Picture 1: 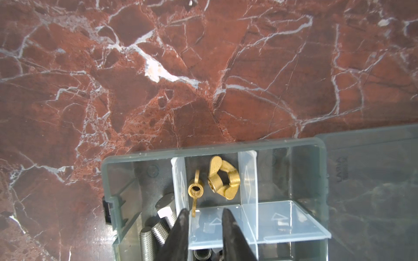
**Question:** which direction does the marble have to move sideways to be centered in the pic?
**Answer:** right

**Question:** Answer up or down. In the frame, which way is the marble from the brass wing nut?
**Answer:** up

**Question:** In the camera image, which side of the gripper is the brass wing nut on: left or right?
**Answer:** right

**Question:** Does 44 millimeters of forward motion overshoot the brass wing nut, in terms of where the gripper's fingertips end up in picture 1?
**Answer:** no

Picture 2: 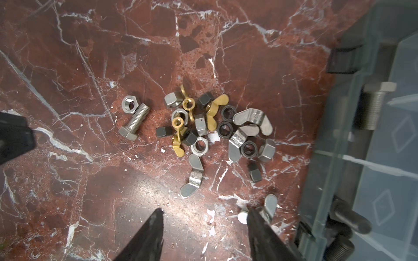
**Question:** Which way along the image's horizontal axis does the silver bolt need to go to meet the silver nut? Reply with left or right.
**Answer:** right

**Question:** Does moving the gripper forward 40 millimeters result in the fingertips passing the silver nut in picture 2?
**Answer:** no

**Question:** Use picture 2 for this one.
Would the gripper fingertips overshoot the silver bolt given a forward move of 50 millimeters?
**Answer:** no

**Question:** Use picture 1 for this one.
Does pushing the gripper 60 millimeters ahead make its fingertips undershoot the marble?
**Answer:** yes

